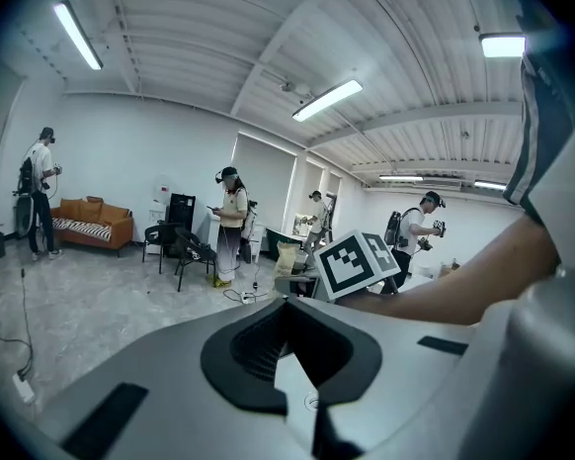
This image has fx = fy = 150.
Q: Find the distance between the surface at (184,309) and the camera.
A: The surface at (184,309) sits about 116.2 centimetres away.
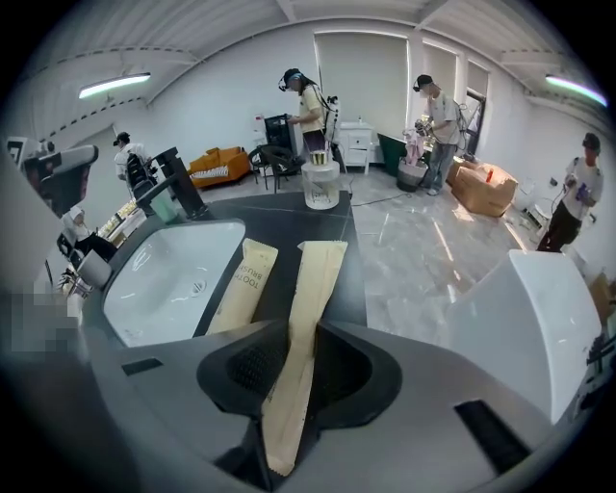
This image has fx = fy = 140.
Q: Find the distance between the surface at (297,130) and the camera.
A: The surface at (297,130) sits about 218.9 centimetres away.
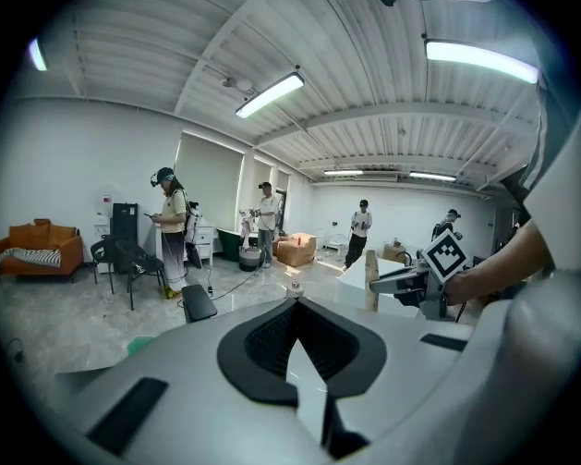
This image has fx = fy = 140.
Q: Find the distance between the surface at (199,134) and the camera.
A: The surface at (199,134) sits about 216.5 centimetres away.
